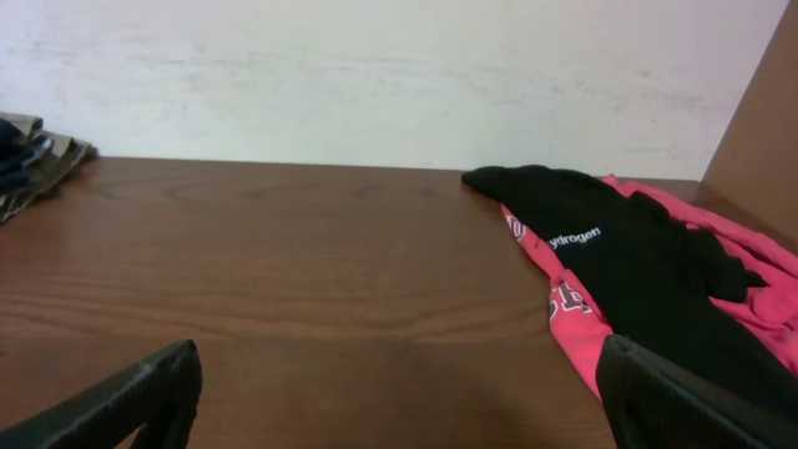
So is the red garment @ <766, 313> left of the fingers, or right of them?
right
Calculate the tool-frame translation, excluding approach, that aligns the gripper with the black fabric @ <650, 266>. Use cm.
right by 23.6 cm, down by 12.1 cm
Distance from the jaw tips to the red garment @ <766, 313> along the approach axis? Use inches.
8.3 in
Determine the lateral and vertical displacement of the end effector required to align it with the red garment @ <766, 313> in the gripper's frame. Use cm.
right by 31.7 cm, down by 14.3 cm
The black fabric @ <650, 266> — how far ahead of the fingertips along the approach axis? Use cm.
25.4 cm
